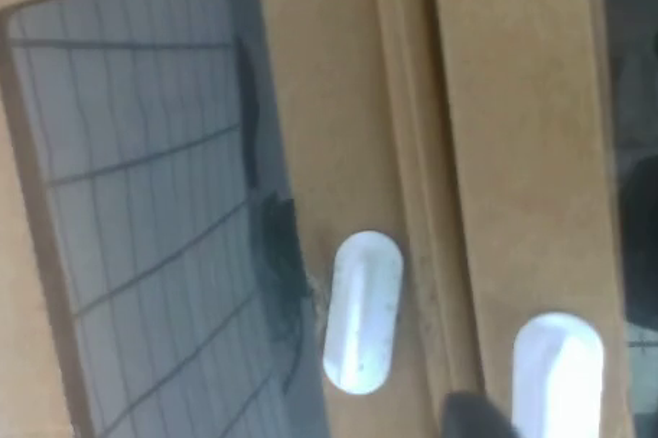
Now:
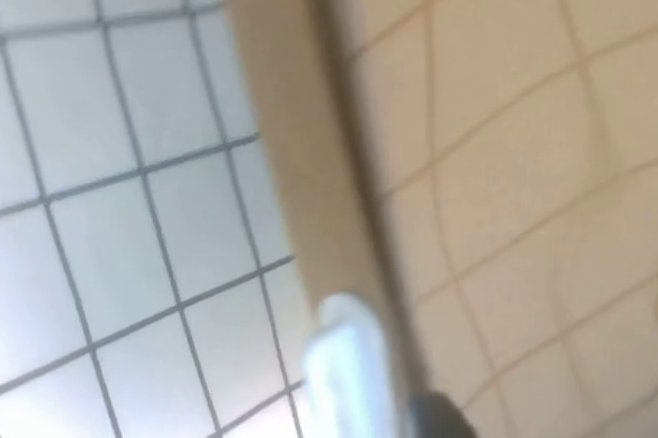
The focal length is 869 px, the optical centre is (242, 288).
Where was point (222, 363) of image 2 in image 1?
out of view
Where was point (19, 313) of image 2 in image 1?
out of view
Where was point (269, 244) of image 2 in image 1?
out of view
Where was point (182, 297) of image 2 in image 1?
out of view
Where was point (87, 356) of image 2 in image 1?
out of view
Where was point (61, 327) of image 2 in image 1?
out of view
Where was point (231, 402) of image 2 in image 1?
out of view
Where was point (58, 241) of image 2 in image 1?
out of view
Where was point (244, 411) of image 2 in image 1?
out of view
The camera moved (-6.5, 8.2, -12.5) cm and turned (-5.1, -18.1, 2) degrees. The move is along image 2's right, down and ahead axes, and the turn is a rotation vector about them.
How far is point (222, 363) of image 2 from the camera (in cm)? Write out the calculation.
Match in image 1: out of view, so can't triangulate
Estimated depth ≈ 32.1 cm
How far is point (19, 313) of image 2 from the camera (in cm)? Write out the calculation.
Match in image 1: out of view, so can't triangulate
Estimated depth ≈ 26.5 cm
